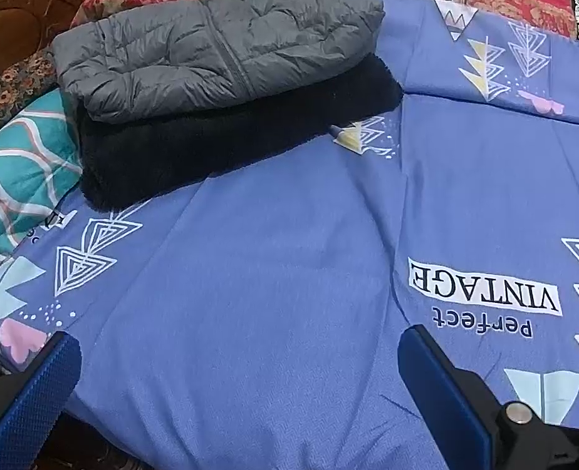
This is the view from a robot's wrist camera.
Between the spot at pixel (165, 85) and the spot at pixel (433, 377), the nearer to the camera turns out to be the spot at pixel (433, 377).
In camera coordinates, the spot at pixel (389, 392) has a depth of 27.2 cm.
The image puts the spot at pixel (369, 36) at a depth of 47.8 cm.
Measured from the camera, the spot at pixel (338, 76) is 51.2 cm away.
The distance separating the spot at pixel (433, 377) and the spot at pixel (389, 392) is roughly 19.8 cm.
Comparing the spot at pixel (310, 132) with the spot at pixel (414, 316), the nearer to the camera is the spot at pixel (414, 316).
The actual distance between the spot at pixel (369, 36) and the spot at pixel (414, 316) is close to 37.9 cm.
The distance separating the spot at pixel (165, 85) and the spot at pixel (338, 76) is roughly 23.9 cm.
